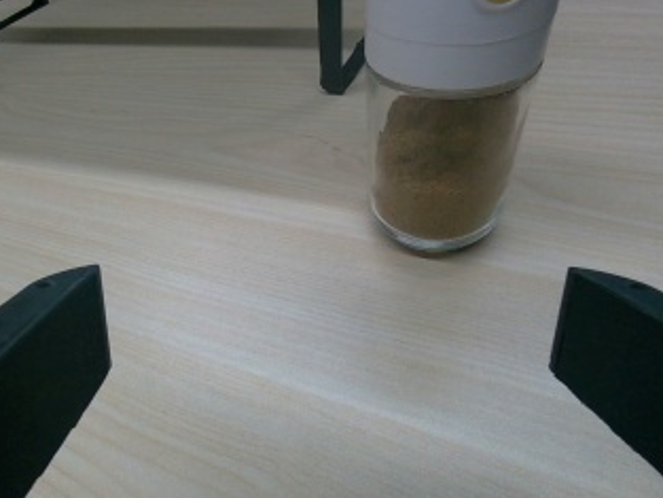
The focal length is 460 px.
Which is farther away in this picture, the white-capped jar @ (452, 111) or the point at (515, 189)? The point at (515, 189).
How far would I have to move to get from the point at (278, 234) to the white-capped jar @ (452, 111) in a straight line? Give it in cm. Approximately 8.9 centimeters.
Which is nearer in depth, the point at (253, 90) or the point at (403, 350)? The point at (403, 350).
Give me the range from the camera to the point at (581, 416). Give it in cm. Approximately 14.0 centimeters.
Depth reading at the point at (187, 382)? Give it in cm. Approximately 15.4 centimeters.
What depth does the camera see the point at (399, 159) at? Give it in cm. Approximately 16.3 centimeters.
